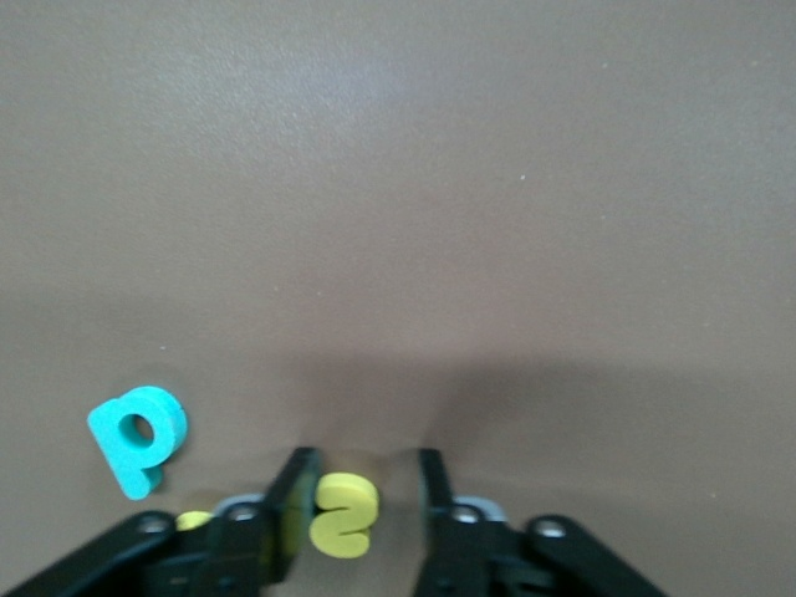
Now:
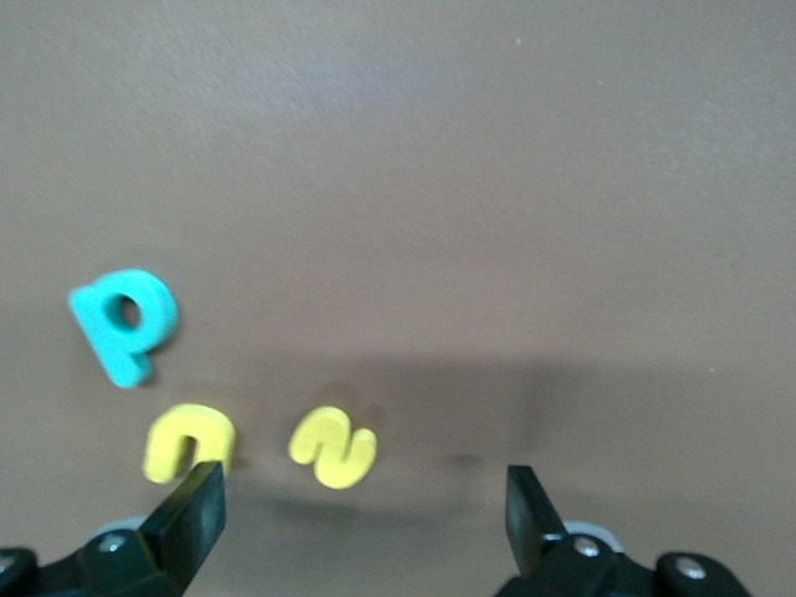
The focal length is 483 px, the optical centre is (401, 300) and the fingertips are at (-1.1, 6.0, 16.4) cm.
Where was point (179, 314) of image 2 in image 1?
[189, 427]
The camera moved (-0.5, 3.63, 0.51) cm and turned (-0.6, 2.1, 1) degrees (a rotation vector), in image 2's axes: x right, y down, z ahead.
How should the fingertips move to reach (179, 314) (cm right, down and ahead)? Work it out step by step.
In image 1: (189, 427)
Lens distortion: small
With the camera's turn undone = (189, 427) rotated by (0.6, -2.1, -1) degrees = (170, 428)
Shift in y = 428 − 314 = 114 px
Pixels from centre = 428 − 300 = 128 px
Depth = (focal length × move down − pixels from centre × move ahead) ÷ shift = (483 × 3.63 − 128 × 0.51) ÷ 114 = (1753.29 − 65.28) ÷ 114 = 1688.01 ÷ 114 = 14.8 cm
Right of the camera = (x − centre x) × depth ÷ focal length = (179 − 401) × 14.8 ÷ 483 = -6.8 cm
Down from the camera = (y − centre y) × depth ÷ focal length = (314 − 300) × 14.8 ÷ 483 = 0.4 cm
From the fingertips = (right, down, depth) − fingertips = (-6.8, 0.4, 14.8) − (-1.1, 6.0, 16.4) = (-5.7, -5.6, -1.6) cm
Between the fingers? no
